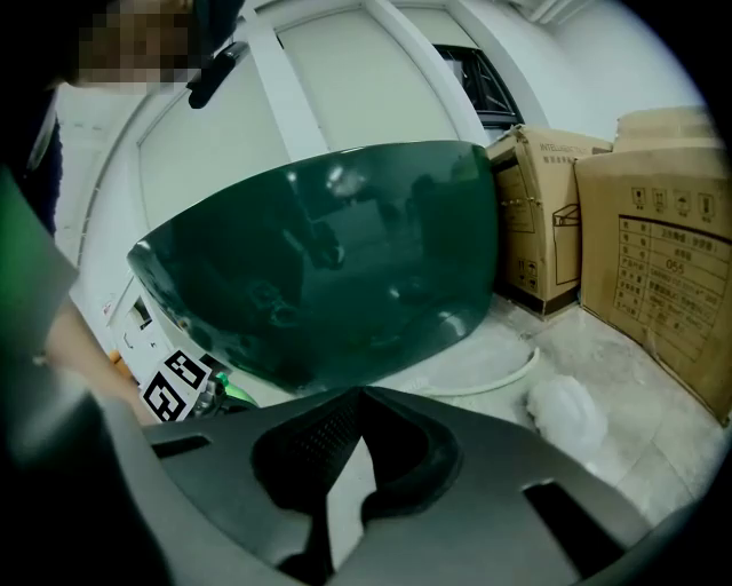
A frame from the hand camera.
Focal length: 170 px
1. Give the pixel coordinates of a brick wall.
I can't tell, because I don't see any brick wall.
2. Give the pixel coordinates of the tub.
x=331, y=252
